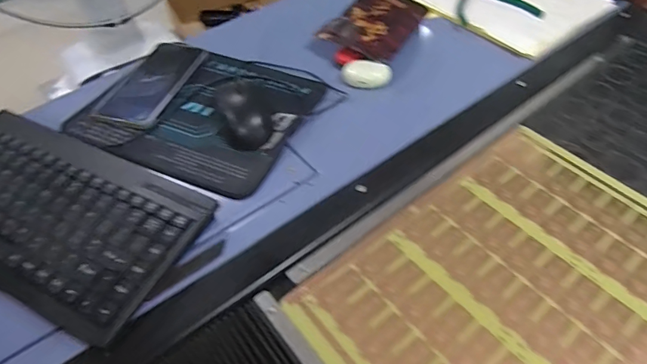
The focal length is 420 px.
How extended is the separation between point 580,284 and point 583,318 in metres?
0.032

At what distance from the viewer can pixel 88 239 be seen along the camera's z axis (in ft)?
1.176

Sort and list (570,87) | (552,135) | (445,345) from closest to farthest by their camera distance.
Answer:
(445,345) < (552,135) < (570,87)

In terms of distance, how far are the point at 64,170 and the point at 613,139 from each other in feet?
1.874

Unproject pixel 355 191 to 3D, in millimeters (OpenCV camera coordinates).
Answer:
(32, 9, 426)

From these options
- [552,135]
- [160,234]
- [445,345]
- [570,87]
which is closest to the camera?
[445,345]

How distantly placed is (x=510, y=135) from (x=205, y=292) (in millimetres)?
360

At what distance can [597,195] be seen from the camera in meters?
0.417

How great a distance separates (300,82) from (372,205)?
0.213m

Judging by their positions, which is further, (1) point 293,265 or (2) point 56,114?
(2) point 56,114

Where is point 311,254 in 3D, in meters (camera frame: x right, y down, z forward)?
(-0.011, 0.065, 0.378)

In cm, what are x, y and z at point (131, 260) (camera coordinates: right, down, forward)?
(-15.7, 6.4, 34.5)

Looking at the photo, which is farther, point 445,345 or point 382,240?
point 382,240

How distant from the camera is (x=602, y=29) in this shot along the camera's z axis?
60.4cm

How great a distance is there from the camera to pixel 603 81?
20.82 inches

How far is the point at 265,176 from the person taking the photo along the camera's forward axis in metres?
0.438

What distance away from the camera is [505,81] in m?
0.544

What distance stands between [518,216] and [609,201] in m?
0.094

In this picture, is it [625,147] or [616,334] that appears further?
[625,147]

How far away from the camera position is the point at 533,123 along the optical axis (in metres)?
0.486

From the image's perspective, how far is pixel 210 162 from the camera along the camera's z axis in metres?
0.450

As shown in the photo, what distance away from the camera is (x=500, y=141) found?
0.467 m

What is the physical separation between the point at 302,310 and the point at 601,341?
0.231m
